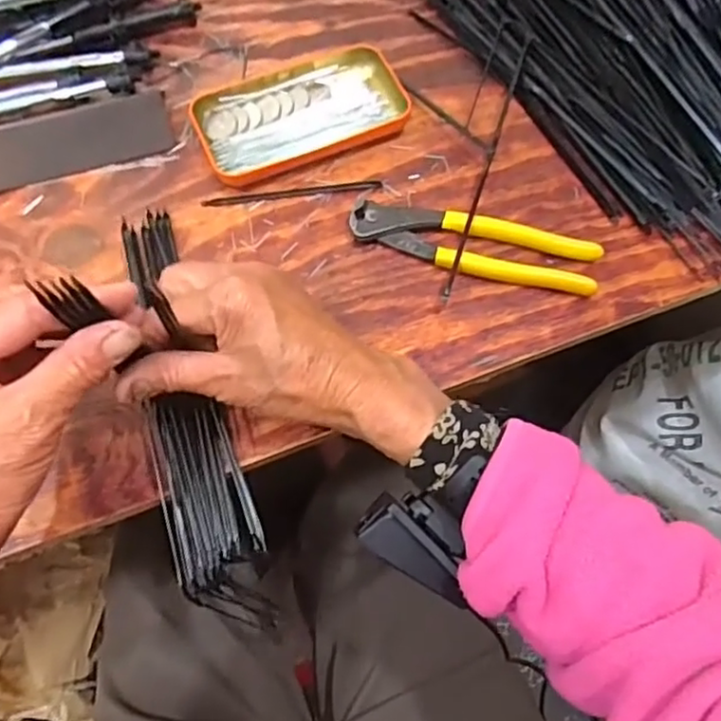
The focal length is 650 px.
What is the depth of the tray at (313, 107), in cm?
45.9
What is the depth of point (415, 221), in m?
0.419
